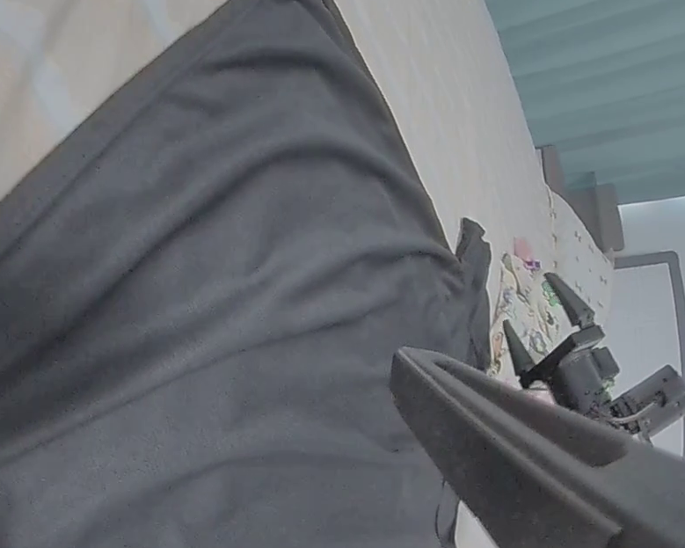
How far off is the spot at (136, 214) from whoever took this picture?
Approx. 16.9 cm

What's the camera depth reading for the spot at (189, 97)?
Approx. 19.6 cm

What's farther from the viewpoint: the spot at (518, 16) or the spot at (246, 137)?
The spot at (518, 16)

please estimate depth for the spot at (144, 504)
Approx. 17.8 cm

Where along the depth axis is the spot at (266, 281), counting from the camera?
Approx. 24.4 cm

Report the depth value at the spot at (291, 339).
Approx. 26.7 cm

